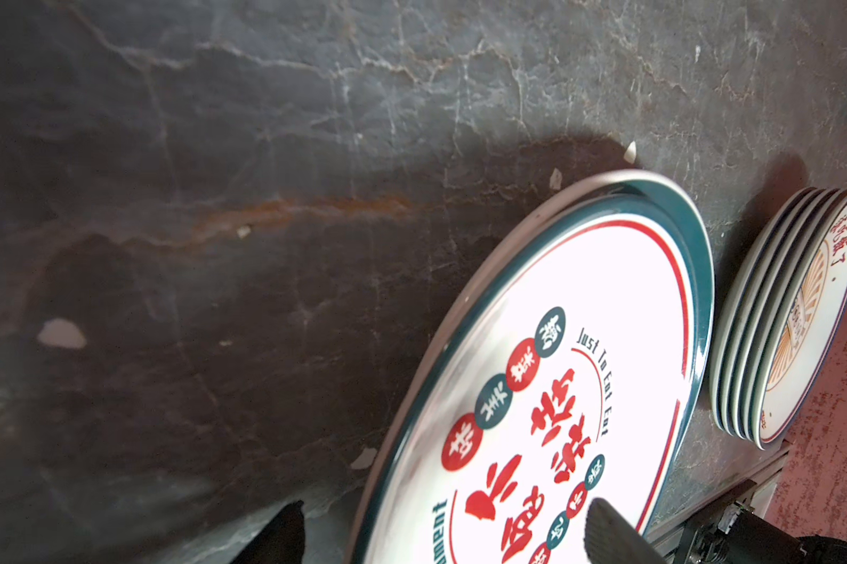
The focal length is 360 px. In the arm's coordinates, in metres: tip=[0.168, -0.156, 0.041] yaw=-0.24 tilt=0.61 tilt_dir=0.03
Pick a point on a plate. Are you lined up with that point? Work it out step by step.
Plate: at (582, 335)
Going straight down, the gripper lands at: (412, 486)
Error right in the picture ≈ 0.085 m
Error up in the picture ≈ 0.025 m
Picture right, in the arm's axes = (cos(yaw), sin(yaw)) = (cos(-0.24), sin(-0.24)) = (0.971, -0.238)
Picture up, in the arm's axes = (-sin(yaw), cos(yaw)) = (0.238, 0.971)
Move = error right × picture right + error up × picture up = 0.085 × (0.971, -0.238) + 0.025 × (0.238, 0.971) = (0.088, 0.004) m
New position = tip + move = (0.168, -0.156) + (0.088, 0.004) = (0.256, -0.152) m
Length of the move = √(0.088² + 0.004²) = 0.088 m
Lined up (within 0.02 m)? 0.088 ≥ 0.02, so no
